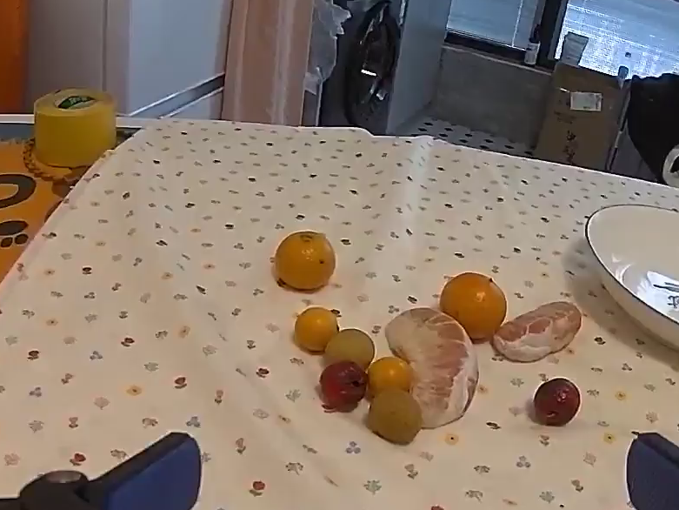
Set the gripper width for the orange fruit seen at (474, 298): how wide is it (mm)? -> 42mm
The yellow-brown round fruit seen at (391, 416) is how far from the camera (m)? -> 0.317m
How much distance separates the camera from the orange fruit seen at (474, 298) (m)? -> 0.396m
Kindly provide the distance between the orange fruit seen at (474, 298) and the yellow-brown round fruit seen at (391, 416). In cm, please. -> 10.9cm
